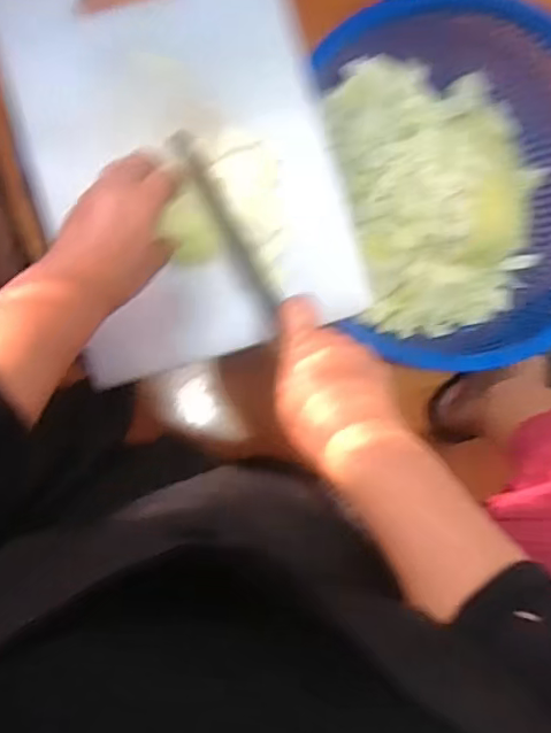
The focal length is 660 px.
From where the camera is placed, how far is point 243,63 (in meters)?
0.56

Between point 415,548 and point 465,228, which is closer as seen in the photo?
point 415,548

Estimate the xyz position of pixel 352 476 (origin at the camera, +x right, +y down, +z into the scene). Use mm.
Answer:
(46, 69, 421)

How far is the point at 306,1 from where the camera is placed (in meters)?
0.84

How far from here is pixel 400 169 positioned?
74.3 centimetres

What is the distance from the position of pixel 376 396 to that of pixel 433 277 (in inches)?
15.26

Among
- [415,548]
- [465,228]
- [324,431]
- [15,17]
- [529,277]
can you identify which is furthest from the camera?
[529,277]

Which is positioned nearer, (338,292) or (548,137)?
(338,292)

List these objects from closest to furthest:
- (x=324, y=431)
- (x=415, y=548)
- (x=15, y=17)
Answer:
(x=415, y=548)
(x=324, y=431)
(x=15, y=17)

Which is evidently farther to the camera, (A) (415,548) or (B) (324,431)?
(B) (324,431)

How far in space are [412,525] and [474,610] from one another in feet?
0.19

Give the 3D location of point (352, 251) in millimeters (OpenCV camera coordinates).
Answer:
(63, -98, 581)

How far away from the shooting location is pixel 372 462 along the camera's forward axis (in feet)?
1.38

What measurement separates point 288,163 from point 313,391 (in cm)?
22.7

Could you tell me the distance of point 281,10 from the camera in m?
0.57

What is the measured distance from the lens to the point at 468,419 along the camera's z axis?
82.2 cm

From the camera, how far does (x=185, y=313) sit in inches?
22.36

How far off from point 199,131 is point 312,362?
24.0 centimetres

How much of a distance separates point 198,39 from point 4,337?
335mm

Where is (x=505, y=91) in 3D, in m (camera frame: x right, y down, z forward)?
(0.266, -0.325, 0.835)

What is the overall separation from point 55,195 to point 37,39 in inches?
5.00

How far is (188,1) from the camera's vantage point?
1.833 ft

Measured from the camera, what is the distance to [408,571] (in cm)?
39.7
